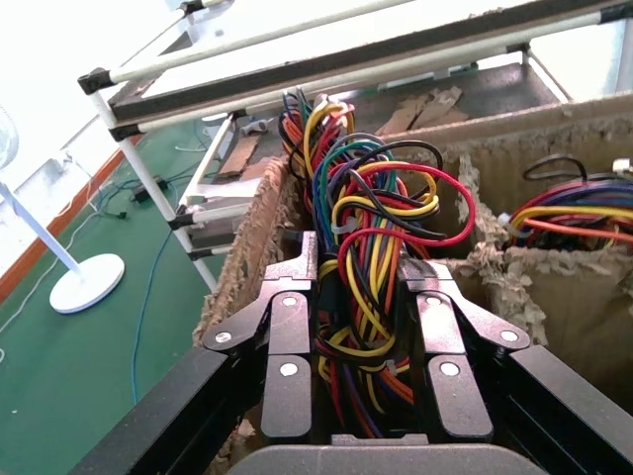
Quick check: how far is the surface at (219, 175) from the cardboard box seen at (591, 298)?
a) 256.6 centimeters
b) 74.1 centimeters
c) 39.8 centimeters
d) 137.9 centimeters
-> d
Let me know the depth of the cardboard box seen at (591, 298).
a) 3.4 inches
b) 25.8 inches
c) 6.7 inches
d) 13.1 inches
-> c
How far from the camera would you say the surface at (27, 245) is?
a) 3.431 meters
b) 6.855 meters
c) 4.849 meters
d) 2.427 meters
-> d
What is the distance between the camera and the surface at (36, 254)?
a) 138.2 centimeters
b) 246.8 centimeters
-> b
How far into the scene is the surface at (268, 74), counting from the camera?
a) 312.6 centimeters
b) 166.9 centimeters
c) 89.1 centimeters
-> c
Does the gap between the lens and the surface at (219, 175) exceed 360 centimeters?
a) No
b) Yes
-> a
